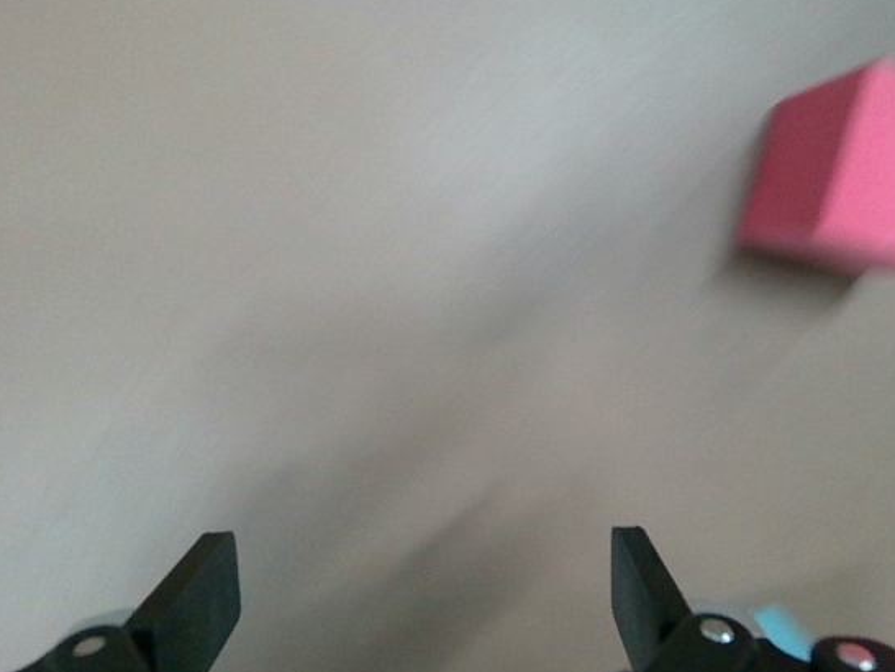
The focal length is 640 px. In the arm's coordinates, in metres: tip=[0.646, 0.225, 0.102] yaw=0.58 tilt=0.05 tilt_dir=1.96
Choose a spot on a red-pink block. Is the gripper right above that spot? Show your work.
Red-pink block: pixel (876, 164)
Where the gripper would land: (439, 429)
Offset right in the picture ≈ 0.155 m
Offset up in the picture ≈ 0.104 m
Picture right, in the arm's axes = (cos(yaw), sin(yaw)) = (cos(0.58), sin(0.58)) = (0.836, 0.548)
Picture up, in the arm's axes = (-sin(yaw), cos(yaw)) = (-0.548, 0.836)
Move = offset right · picture right + offset up · picture up = 0.155 · (0.836, 0.548) + 0.104 · (-0.548, 0.836) = (0.073, 0.172) m
Goal = tip + move = (0.646, 0.225) + (0.073, 0.172) = (0.719, 0.397) m
Length of the move = √(0.073² + 0.172²) = 0.187 m
Lined up (within 0.02 m)? 0.187 ≥ 0.02, so no
